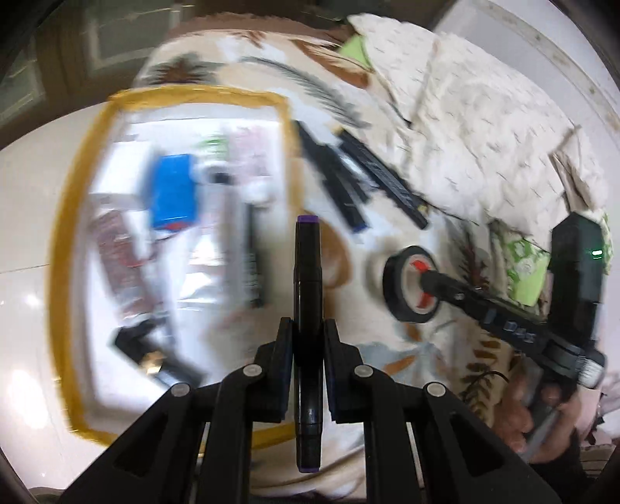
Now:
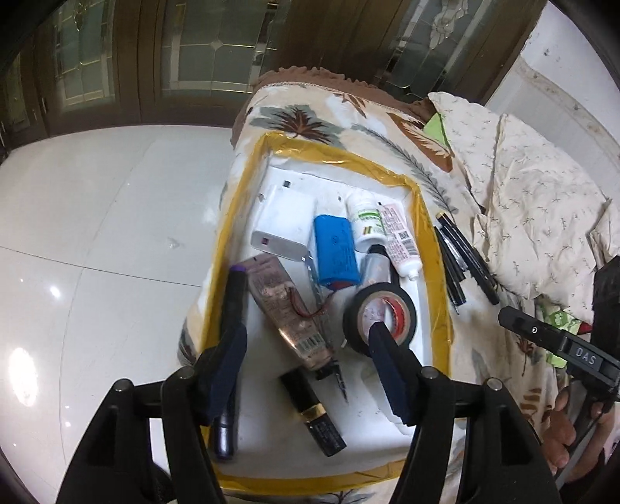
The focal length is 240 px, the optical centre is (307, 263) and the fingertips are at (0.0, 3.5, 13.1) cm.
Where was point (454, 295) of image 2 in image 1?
[349, 220]
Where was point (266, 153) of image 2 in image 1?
[117, 113]
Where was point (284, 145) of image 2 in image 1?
[131, 101]
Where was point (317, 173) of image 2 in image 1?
[175, 116]
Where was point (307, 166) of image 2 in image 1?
[161, 112]
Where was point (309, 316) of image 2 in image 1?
[135, 267]
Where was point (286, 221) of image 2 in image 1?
[119, 175]
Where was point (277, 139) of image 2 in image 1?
[122, 97]
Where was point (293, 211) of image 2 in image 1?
[129, 163]
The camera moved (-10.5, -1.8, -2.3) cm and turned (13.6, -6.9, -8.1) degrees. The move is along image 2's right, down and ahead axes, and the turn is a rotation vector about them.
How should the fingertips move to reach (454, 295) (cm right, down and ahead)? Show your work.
In image 1: (349, 220)
Lens distortion: too large to triangulate
Depth by eye ≈ 24.4 cm
Right of the camera ≈ 17.4 cm
Down from the camera ≈ 3.8 cm
From the fingertips = (right, down, depth) - fingertips = (17.4, 3.8, 24.4) - (0.0, 3.5, 13.1) = (17.4, 0.3, 11.3) cm
Would closing now pinch that exact spot? no
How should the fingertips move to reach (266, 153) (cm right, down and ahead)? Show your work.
In image 1: (117, 113)
Lens distortion: too large to triangulate
Depth by eye ≈ 21.9 cm
Right of the camera ≈ -4.1 cm
Down from the camera ≈ -11.0 cm
From the fingertips = (right, down, depth) - fingertips = (-4.1, -11.0, 21.9) - (0.0, 3.5, 13.1) = (-4.1, -14.5, 8.8) cm
Would closing now pinch that exact spot? no
